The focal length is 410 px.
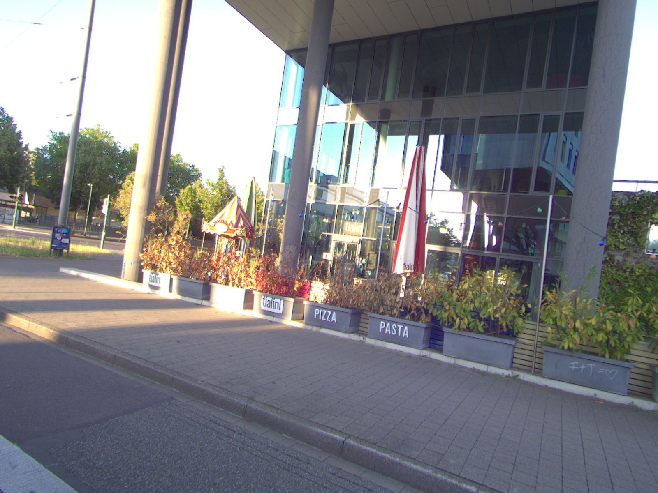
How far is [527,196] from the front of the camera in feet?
45.2

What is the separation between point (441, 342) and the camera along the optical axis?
734cm

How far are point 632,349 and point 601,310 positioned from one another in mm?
717

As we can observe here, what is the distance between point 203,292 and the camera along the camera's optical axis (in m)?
8.97

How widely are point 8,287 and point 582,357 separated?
405 inches

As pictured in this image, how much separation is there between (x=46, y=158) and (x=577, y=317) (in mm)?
74174

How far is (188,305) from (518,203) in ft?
36.7

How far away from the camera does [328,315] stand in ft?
23.5

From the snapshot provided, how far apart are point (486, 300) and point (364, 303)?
2229 millimetres

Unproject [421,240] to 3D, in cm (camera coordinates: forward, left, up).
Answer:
(1058, -242, 14)

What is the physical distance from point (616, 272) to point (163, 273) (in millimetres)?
17108

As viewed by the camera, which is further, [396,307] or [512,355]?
[396,307]

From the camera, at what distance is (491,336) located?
6.30 metres

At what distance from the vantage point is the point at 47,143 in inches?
2553

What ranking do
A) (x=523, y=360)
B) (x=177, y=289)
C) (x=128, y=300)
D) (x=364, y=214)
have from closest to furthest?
(x=523, y=360), (x=128, y=300), (x=177, y=289), (x=364, y=214)

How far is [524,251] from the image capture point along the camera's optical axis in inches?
538

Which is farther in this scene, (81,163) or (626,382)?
(81,163)

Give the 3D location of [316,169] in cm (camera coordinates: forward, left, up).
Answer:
(1816, 54, 331)

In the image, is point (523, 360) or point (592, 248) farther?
point (592, 248)

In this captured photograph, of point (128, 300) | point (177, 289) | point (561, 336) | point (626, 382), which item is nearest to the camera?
point (626, 382)

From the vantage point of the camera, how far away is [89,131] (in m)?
70.4

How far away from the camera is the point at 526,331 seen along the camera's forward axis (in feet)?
20.1

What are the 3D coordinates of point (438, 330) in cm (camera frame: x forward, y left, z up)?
(679, -185, -136)
